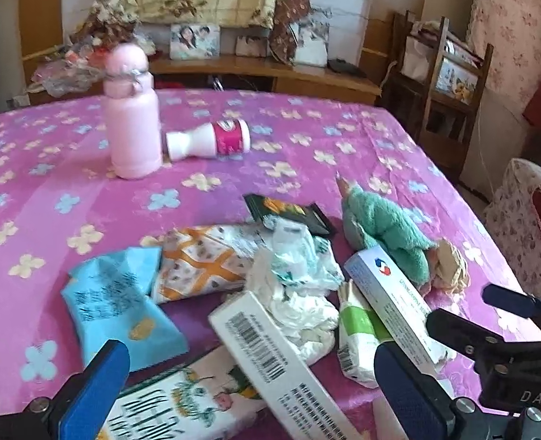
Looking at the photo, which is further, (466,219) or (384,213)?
(466,219)

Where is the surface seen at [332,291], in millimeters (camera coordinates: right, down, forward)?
(47, 53, 211)

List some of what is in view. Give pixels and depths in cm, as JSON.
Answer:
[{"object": "barcode box", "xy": [283, 376], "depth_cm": 12.5}, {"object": "pink flask", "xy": [131, 124], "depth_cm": 29.5}, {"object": "orange wrapper", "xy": [202, 262], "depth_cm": 21.4}, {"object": "blue snack bag", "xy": [122, 309], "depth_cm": 17.8}, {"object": "milk carton", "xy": [165, 418], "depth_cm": 11.5}, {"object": "small white bottle", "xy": [210, 143], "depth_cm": 36.8}]

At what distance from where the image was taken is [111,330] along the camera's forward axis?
16.7cm

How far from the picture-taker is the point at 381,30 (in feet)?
4.473

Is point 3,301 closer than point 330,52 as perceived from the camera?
Yes

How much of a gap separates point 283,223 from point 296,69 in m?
1.363

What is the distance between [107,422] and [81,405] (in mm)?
74

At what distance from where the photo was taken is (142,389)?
0.413ft

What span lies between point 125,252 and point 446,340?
232 mm

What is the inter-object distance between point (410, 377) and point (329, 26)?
176.6 centimetres

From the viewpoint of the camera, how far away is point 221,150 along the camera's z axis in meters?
0.378

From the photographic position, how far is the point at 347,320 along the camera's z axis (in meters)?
0.189

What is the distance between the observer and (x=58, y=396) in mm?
57

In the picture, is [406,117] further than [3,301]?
Yes

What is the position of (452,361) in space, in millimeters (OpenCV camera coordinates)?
(166, 117, 199)

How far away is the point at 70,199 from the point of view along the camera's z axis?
297mm

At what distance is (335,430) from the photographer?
11.0cm
